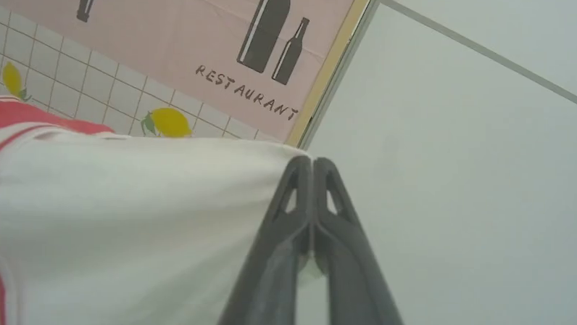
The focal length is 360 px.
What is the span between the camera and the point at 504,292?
0.89 meters

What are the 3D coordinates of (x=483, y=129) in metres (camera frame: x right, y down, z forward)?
(0.413, -0.069, 0.732)

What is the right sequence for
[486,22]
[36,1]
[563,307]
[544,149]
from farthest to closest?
[563,307] → [544,149] → [486,22] → [36,1]

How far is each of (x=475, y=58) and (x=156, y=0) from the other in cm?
59.0

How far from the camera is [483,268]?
0.86 metres

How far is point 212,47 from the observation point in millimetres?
548

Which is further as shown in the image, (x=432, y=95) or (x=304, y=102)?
(x=432, y=95)

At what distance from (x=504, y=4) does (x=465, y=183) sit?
37.7 cm

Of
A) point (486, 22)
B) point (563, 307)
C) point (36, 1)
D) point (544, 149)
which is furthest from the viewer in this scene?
point (563, 307)

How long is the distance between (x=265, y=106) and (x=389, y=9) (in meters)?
0.31

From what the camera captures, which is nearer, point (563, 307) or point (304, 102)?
point (304, 102)

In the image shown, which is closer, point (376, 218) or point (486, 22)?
point (486, 22)

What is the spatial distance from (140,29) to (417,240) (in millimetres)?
727

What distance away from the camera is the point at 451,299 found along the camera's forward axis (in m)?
0.90

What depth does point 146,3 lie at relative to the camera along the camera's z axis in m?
0.53

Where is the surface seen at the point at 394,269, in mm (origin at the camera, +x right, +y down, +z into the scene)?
(260, 258, 877)

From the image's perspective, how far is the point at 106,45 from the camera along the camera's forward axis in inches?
21.77

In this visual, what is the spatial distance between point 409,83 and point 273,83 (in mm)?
304

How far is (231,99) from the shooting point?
57.3 cm

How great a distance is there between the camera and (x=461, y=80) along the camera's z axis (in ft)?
2.28

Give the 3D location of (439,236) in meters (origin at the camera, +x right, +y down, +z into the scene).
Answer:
(0.358, 0.172, 0.840)

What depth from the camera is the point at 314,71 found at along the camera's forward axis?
1.838ft

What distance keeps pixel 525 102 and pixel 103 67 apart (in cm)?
79.5
